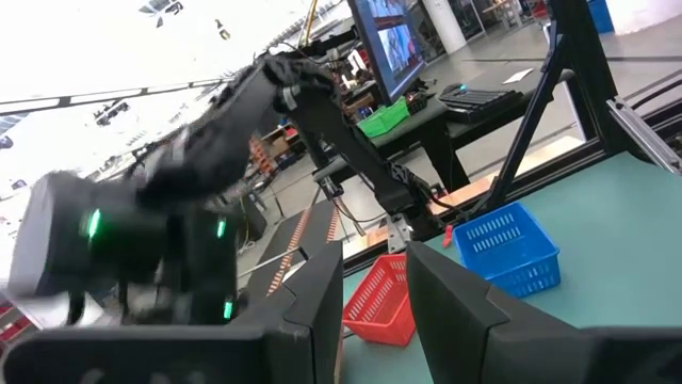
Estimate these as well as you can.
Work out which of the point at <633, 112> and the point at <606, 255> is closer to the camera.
The point at <606, 255>
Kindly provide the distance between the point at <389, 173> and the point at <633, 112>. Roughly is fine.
39 cm
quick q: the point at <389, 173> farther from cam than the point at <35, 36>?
No
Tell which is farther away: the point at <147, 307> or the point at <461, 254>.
The point at <461, 254>
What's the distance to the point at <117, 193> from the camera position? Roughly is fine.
23 cm
